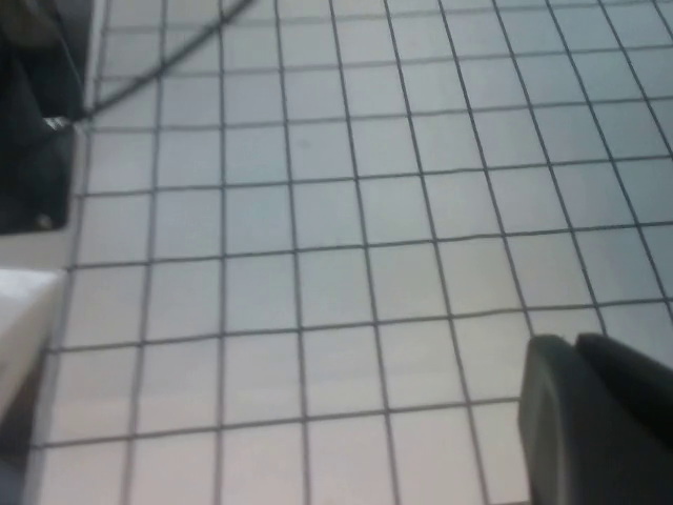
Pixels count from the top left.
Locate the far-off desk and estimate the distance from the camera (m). The camera can't see the far-off desk from here.
Could you estimate how far point <376, 231> is from the camera? (Unit: m) 0.416m.
Please report the distance between the lens and the grid mat near <317, 264>. (Unit: m) 0.404m.
